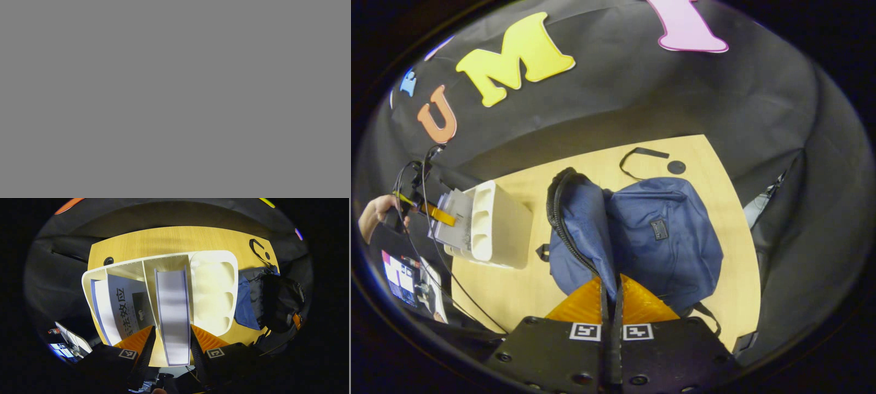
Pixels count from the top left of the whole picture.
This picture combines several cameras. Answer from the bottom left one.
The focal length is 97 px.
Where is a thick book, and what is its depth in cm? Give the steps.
Pixel: (173, 312)
Opposite edges: (159, 317), (189, 315)
Apparent span = √((189 − 159)² + (317 − 315)²) = 30 px
Actual span ≈ 3.9 cm
Distance from the camera = focal length × actual span ÷ apparent span = 97 × 3.9 ÷ 30 = 12.6 cm
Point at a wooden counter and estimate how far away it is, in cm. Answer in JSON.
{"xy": [167, 241], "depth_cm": 31.1}
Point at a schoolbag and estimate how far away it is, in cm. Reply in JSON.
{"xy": [246, 303], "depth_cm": 31.8}
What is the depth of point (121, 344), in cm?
7.8
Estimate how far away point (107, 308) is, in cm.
10.0
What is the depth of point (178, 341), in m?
0.116
